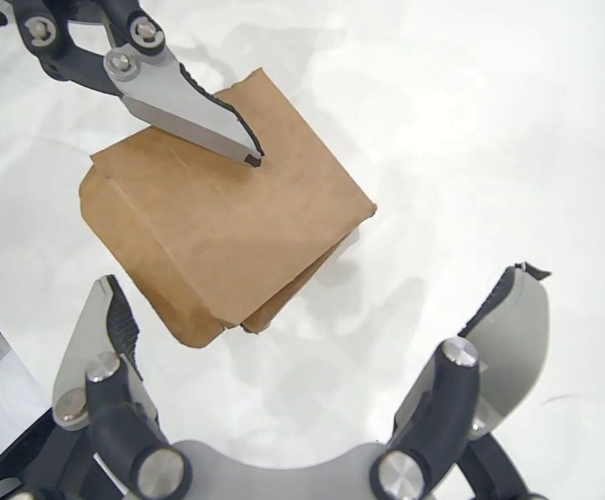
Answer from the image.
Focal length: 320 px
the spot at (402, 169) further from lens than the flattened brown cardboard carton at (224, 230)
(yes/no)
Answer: yes
